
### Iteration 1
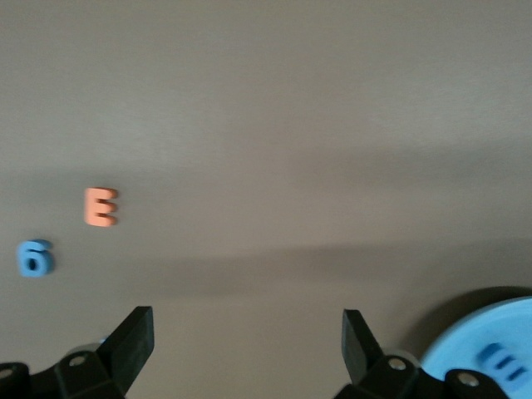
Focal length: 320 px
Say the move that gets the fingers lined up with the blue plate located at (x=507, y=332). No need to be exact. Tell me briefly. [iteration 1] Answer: About 8 inches right and 2 inches down.

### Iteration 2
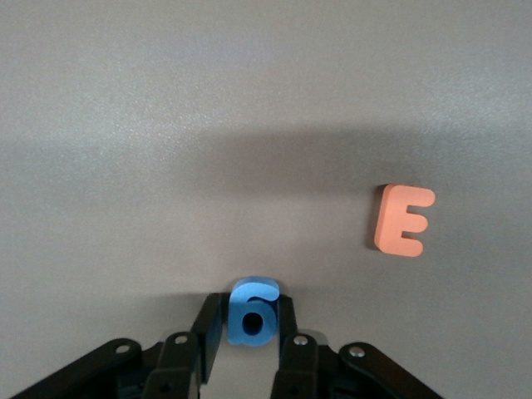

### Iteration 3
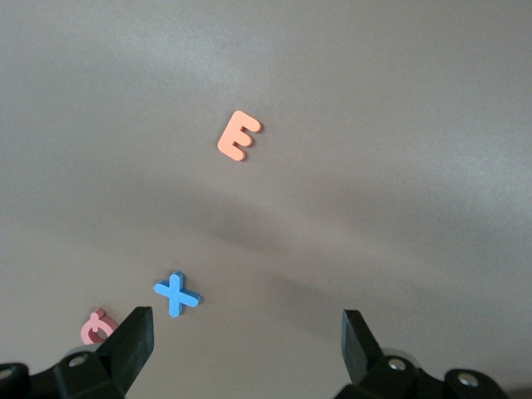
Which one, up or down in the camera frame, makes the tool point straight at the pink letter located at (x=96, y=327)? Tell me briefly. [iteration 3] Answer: Down, toward the pink letter located at (x=96, y=327).
